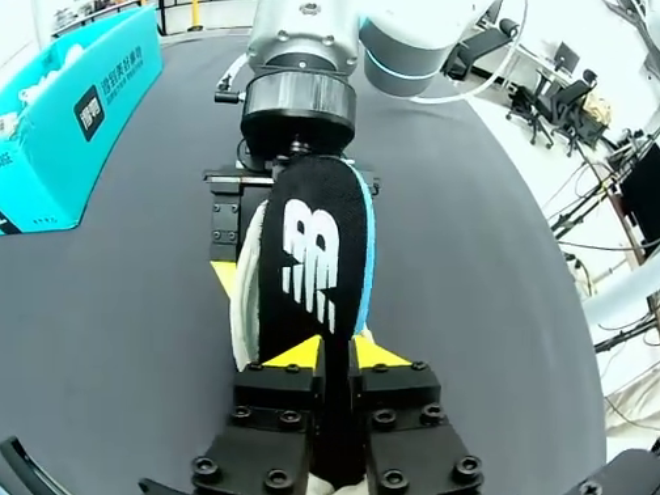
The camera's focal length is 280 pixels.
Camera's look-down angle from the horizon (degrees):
59
